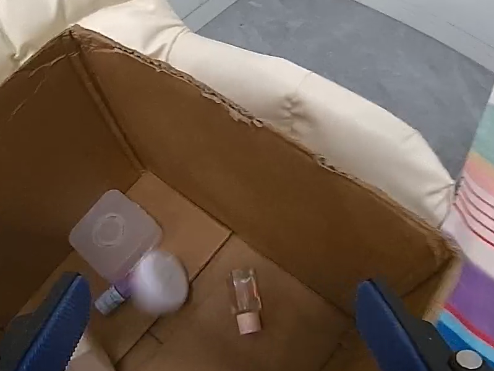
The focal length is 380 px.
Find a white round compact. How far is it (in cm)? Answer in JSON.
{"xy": [160, 280], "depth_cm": 33.7}
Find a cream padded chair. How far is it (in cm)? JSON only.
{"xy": [2, 2], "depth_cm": 33.5}
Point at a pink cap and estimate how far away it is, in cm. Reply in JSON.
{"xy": [249, 323], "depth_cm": 32.2}
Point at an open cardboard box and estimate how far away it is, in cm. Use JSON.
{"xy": [250, 181], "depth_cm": 25.1}
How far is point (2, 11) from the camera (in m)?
0.34
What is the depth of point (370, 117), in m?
0.30
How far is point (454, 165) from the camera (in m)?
0.81
